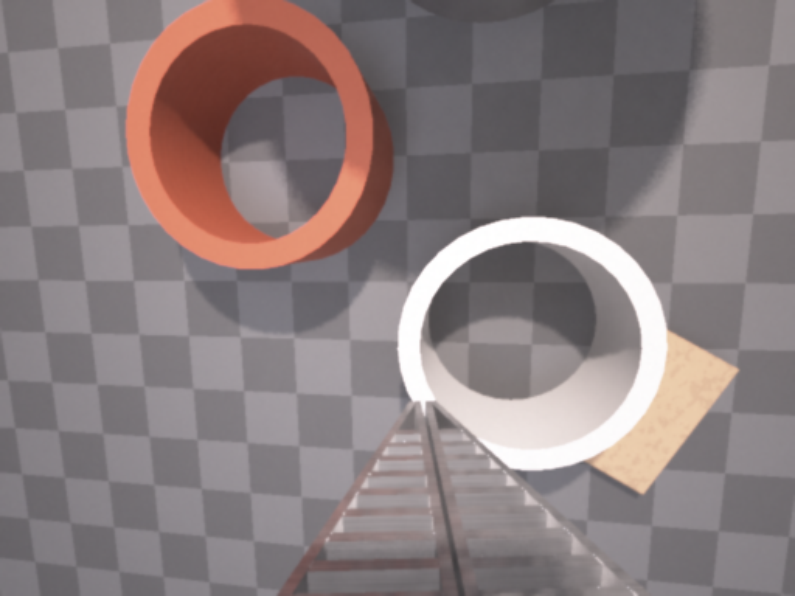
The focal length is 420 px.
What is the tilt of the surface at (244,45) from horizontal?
90°
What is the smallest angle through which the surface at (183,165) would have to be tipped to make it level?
90°
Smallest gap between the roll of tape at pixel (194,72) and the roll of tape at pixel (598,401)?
0.033 meters
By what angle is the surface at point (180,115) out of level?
90°
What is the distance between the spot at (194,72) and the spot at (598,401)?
0.202 meters
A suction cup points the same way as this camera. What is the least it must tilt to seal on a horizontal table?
12°
